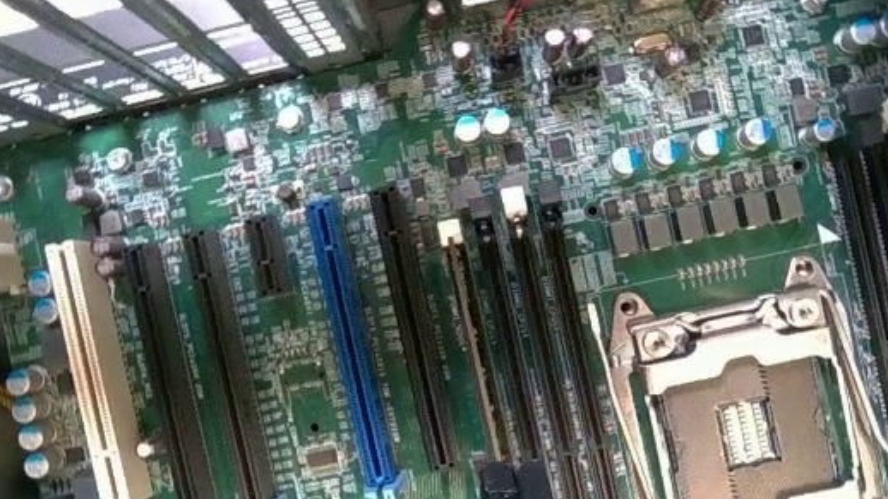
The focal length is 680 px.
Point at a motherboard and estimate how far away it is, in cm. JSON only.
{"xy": [566, 242], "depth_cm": 21.4}
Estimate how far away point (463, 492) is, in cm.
21.6
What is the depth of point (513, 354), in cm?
21.1
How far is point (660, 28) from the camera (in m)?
0.212
